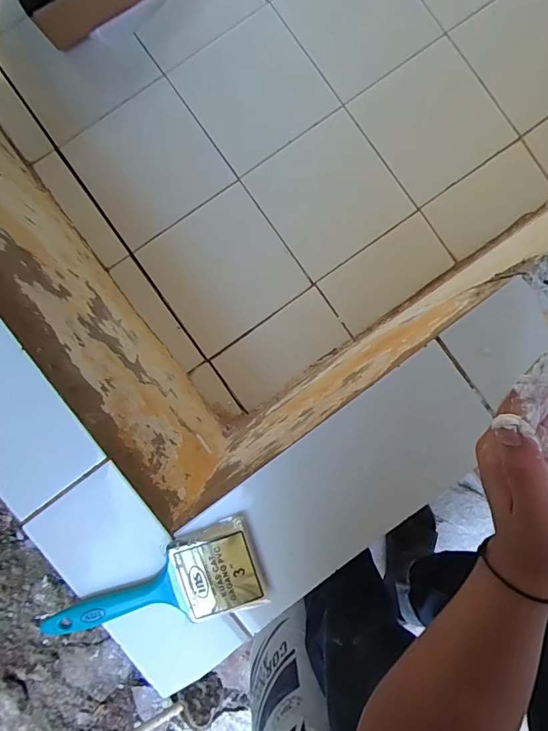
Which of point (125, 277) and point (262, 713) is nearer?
point (262, 713)

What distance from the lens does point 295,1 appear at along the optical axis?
1010mm

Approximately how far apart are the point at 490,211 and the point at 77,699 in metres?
1.655

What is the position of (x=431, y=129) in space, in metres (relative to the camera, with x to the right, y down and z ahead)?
(0.393, -0.589, 1.036)

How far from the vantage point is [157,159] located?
992mm

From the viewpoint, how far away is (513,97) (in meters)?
1.022

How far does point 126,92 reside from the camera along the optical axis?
0.973 m

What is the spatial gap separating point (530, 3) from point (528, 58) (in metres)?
0.121

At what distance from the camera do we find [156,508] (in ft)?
1.282

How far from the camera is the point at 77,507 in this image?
15.21 inches

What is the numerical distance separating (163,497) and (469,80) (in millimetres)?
1179

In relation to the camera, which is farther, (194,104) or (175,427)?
(194,104)

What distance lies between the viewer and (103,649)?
1114mm

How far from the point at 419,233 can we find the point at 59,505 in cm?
90.4

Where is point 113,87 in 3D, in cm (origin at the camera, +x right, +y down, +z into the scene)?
(-37.4, -64.9, 96.9)

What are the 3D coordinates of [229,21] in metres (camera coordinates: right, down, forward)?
(-0.108, -0.828, 1.002)

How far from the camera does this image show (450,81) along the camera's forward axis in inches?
39.93

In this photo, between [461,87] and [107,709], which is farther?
[107,709]

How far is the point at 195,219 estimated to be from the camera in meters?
0.956

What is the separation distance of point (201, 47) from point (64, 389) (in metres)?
1.001

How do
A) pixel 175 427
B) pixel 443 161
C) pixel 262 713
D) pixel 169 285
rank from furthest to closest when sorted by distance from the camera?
1. pixel 443 161
2. pixel 169 285
3. pixel 262 713
4. pixel 175 427

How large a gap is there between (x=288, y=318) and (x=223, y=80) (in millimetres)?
631

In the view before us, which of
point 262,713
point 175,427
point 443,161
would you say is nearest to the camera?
point 175,427
